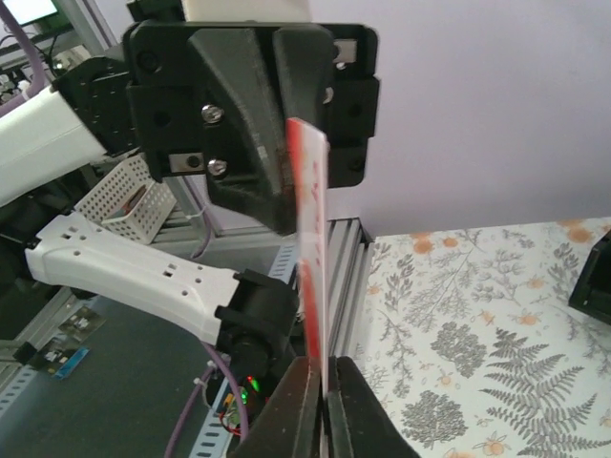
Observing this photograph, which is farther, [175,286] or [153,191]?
[153,191]

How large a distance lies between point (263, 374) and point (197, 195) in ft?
1.411

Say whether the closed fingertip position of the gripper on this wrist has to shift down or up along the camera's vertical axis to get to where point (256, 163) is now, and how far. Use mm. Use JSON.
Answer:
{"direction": "up", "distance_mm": 53}

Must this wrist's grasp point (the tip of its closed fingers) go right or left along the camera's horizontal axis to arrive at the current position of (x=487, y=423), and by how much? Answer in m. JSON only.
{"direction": "right", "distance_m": 0.169}

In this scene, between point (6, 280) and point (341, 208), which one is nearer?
point (6, 280)

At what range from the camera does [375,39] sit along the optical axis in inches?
6.76

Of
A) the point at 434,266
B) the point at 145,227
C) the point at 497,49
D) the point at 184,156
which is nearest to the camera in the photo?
the point at 184,156

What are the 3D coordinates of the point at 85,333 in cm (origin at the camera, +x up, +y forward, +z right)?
(-17.2, 68.0, -36.1)

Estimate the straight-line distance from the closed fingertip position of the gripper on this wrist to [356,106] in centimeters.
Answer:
12.2

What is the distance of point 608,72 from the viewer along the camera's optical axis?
46.6 centimetres

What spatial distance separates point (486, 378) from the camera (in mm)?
417

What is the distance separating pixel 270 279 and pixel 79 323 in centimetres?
46.1

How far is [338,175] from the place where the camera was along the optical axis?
184 mm

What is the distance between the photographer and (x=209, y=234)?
2.595 feet

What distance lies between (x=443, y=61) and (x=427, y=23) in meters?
0.050

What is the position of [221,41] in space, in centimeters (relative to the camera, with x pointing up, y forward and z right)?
(6.2, 13.7, -2.8)

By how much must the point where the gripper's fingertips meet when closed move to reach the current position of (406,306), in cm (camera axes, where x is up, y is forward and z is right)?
(-6.6, 43.0, 12.5)

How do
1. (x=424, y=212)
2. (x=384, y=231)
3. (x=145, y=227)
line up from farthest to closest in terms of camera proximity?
(x=145, y=227) > (x=384, y=231) > (x=424, y=212)

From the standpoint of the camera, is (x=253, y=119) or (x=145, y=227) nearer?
(x=253, y=119)

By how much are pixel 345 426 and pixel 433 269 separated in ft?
1.729

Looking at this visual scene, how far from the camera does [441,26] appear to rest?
18.96 inches

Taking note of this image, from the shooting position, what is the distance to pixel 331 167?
7.13 inches

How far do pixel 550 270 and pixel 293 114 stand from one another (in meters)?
0.494

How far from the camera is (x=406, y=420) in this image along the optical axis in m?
0.411

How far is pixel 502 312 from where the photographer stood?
0.472m

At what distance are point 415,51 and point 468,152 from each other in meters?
0.161

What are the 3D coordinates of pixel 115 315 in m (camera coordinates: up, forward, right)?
(-0.146, 0.702, -0.322)
